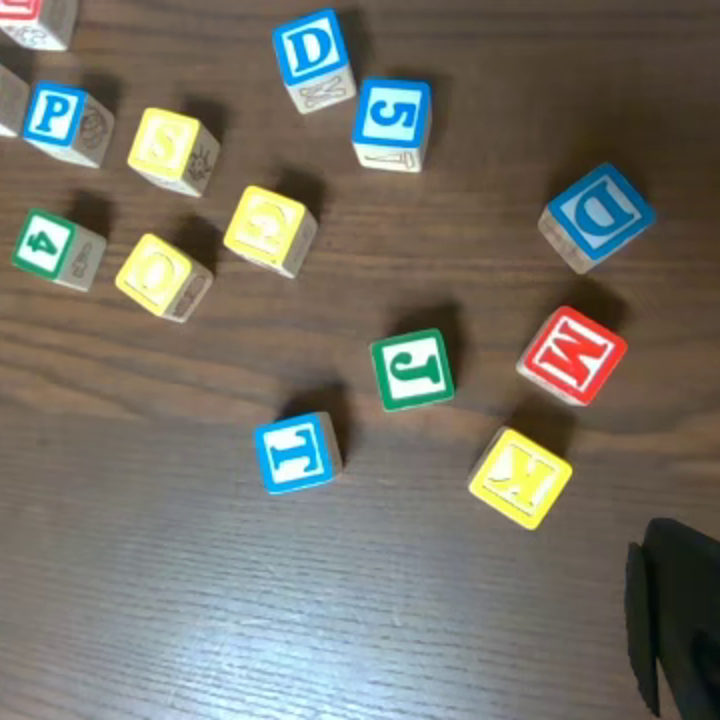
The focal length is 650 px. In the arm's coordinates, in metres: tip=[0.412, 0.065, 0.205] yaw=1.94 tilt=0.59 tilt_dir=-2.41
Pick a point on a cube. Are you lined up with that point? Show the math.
Cube: at (393, 123)
Going straight down, the gripper lands at: (393, 489)
Gap right in the picture ≈ 0.005 m
Gap up in the picture ≈ 0.159 m
Picture right, in the arm's axes = (cos(yaw), sin(yaw)) = (cos(1.94), sin(1.94)) = (-0.361, 0.933)
Picture up, in the arm's axes = (-sin(yaw), cos(yaw)) = (-0.933, -0.361)
Move = gap right × picture right + gap up × picture up = 0.005 × (-0.361, 0.933) + 0.159 × (-0.933, -0.361) = (-0.150, -0.053) m
New position = tip + move = (0.412, 0.065) + (-0.150, -0.053) = (0.262, 0.012) m
Length of the move = √((-0.150)² + (-0.053)²) = 0.159 m
Lined up (within 0.02 m)? 0.159 ≥ 0.02, so no
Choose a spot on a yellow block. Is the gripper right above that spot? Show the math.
Yellow block: at (521, 477)
Going straight down, the gripper lands at: (393, 489)
Gap right in the picture ≈ 0.053 m
Gap up in the picture ≈ 0.009 m
Picture right, in the arm's axes = (cos(yaw), sin(yaw)) = (cos(1.94), sin(1.94)) = (-0.361, 0.933)
Picture up, in the arm's axes = (-sin(yaw), cos(yaw)) = (-0.933, -0.361)
Move = gap right × picture right + gap up × picture up = 0.053 × (-0.361, 0.933) + 0.009 × (-0.933, -0.361) = (-0.028, 0.046) m
New position = tip + move = (0.412, 0.065) + (-0.028, 0.046) = (0.384, 0.111) m
Length of the move = √((-0.028)² + 0.046²) = 0.054 m
Lined up (within 0.02 m)? 0.054 ≥ 0.02, so no
